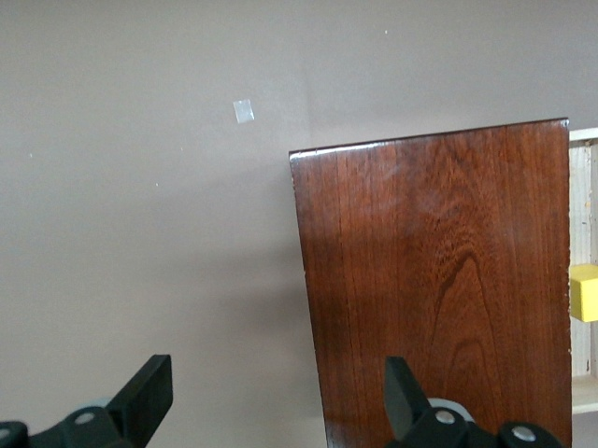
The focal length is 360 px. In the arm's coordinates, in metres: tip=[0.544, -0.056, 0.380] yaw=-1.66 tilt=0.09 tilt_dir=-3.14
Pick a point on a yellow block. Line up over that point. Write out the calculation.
Yellow block: pixel (582, 274)
Where the gripper would land: (292, 223)
Gap right in the picture ≈ 0.330 m
Gap up in the picture ≈ -0.043 m
Picture right, in the arm's axes = (cos(yaw), sin(yaw)) = (cos(-1.66), sin(-1.66)) = (-0.089, -0.996)
Picture up, in the arm's axes = (-sin(yaw), cos(yaw)) = (0.996, -0.089)
Move = gap right × picture right + gap up × picture up = 0.330 × (-0.089, -0.996) + (-0.043) × (0.996, -0.089) = (-0.072, -0.325) m
Goal = tip + move = (0.544, -0.056) + (-0.072, -0.325) = (0.472, -0.381) m
Length of the move = √((-0.072)² + (-0.325)²) = 0.333 m
Lined up before moving (within 0.02 m)? 0.333 ≥ 0.02, so no
